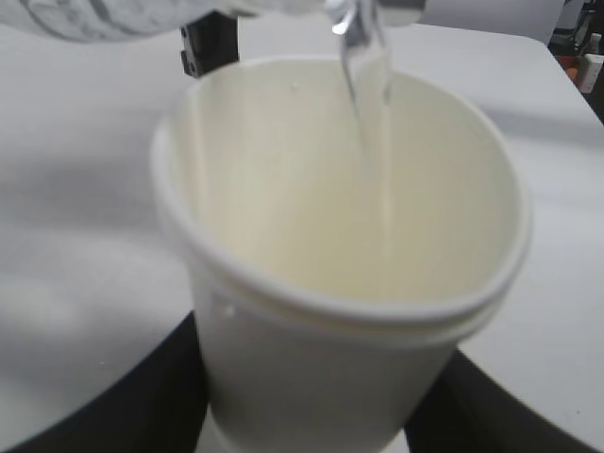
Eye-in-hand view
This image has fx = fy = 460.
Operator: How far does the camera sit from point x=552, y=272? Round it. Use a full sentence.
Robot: Point x=552, y=272 has a depth from the camera of 8 in.
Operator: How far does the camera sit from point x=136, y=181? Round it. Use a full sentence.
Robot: Point x=136, y=181 has a depth from the camera of 9 in.
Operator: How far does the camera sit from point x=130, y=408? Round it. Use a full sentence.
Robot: Point x=130, y=408 has a depth from the camera of 3 in.
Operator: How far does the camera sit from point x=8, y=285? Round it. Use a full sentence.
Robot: Point x=8, y=285 has a depth from the camera of 7 in.
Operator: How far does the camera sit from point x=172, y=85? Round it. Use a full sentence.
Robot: Point x=172, y=85 has a depth from the camera of 14 in.
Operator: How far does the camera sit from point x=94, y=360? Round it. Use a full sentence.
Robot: Point x=94, y=360 has a depth from the camera of 6 in.
